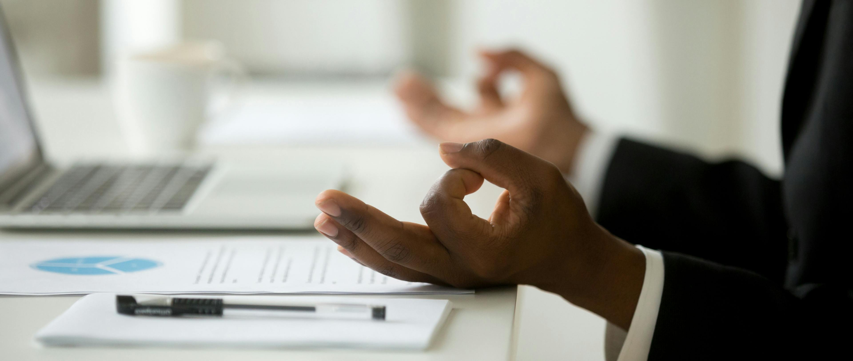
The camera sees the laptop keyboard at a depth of 742 mm.
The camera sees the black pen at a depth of 511 mm.
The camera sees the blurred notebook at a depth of 496 mm.
